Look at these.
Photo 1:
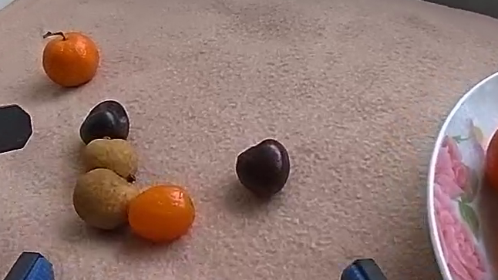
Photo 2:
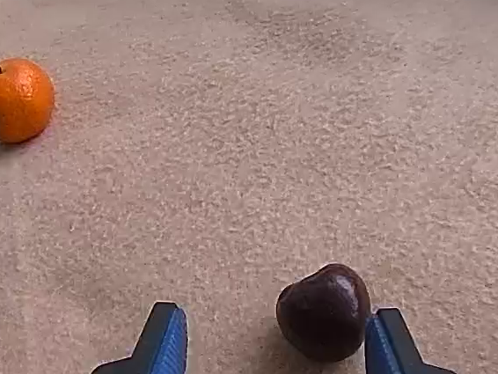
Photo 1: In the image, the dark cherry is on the left.
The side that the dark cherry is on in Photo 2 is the right.
